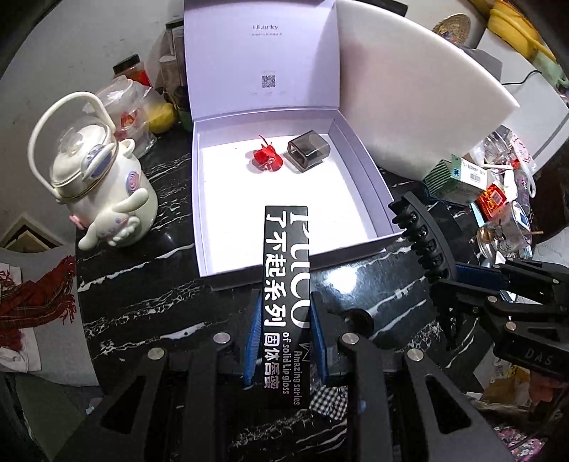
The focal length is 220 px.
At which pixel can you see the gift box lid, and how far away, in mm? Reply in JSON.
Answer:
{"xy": [263, 57], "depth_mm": 221}

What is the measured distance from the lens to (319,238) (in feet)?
0.875

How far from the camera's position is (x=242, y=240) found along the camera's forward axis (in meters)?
0.256

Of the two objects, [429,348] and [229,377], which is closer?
[229,377]

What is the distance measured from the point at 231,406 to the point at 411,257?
300mm

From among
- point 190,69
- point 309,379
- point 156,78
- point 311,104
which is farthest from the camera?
point 156,78

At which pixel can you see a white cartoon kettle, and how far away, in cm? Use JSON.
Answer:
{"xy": [100, 178], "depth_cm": 13.6}

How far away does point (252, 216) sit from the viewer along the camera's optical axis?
0.881 ft

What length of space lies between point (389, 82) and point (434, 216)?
0.727 ft

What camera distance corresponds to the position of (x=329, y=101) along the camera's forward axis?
0.931 feet

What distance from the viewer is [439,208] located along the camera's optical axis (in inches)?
12.02

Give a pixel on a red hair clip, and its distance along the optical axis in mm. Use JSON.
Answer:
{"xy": [265, 158], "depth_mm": 287}

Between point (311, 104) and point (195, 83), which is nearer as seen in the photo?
point (195, 83)

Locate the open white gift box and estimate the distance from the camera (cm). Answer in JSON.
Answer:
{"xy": [210, 199], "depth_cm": 27.1}

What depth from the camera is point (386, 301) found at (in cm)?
24.6

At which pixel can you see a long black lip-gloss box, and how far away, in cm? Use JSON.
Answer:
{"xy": [286, 270], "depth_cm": 11.6}

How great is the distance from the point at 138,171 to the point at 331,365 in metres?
0.236

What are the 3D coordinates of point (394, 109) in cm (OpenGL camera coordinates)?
(15.8, 18.6, -24.1)

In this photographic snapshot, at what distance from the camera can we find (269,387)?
0.097 m

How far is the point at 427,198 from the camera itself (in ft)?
1.044

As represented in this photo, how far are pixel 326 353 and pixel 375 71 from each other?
326 millimetres

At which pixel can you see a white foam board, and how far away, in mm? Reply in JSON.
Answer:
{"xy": [420, 100], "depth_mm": 205}

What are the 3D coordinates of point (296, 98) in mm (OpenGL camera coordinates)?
(18, 207, -272)
